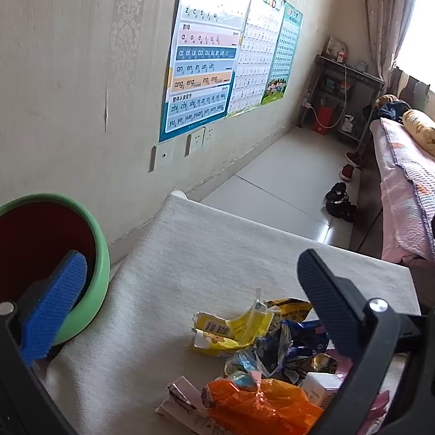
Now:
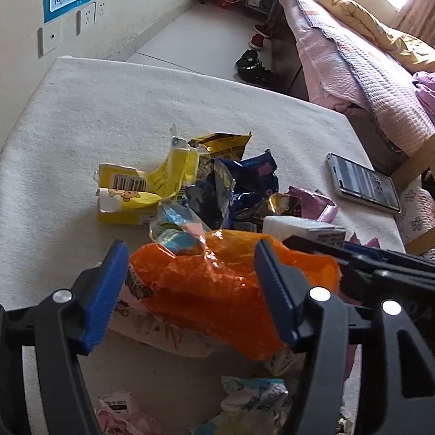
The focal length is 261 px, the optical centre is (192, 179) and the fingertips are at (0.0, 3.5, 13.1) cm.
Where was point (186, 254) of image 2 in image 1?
[246, 390]
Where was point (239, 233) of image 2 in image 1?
[283, 383]
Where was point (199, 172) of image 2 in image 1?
[270, 327]
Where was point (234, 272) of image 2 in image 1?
[271, 406]
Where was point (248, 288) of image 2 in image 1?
[276, 416]
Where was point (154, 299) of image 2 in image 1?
[215, 409]
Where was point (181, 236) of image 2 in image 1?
[245, 377]
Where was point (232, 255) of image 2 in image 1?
[274, 396]
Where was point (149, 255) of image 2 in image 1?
[222, 385]
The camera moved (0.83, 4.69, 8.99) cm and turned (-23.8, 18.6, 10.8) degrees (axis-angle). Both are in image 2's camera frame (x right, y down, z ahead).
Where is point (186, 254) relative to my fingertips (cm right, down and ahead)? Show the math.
In image 1: (246, 390)
Lens distortion: too large to triangulate
Estimated depth ~ 13.2 cm
Right of the camera = (x - centre x) * depth / focal length = (186 - 192) * 13.2 / 261 = -0.3 cm
Down from the camera = (y - centre y) * depth / focal length = (254 - 179) * 13.2 / 261 = 3.8 cm
Offset = (right, down, depth) - fingertips = (-0.3, 3.8, 13.2) - (0.0, 3.5, 13.1) = (-0.3, 0.3, 0.1) cm
Between the fingers? yes
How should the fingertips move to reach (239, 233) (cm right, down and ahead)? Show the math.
In image 1: (283, 383)
Lens distortion: too large to triangulate
Estimated depth ~ 14.1 cm
Right of the camera = (x - centre x) * depth / focal length = (239 - 192) * 14.1 / 261 = 2.5 cm
Down from the camera = (y - centre y) * depth / focal length = (233 - 179) * 14.1 / 261 = 2.9 cm
Offset = (right, down, depth) - fingertips = (2.5, 2.9, 14.1) - (0.0, 3.5, 13.1) = (2.5, -0.6, 1.0) cm
Between the fingers? maybe
